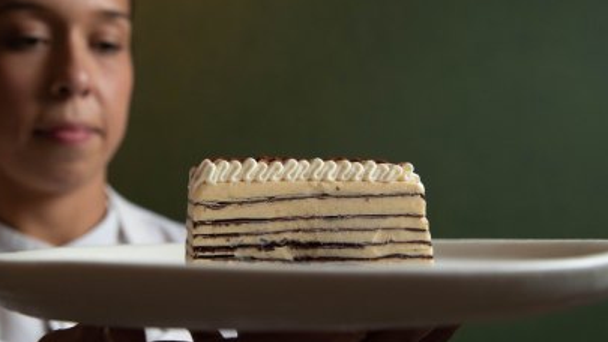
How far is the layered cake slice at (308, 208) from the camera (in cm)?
58.2
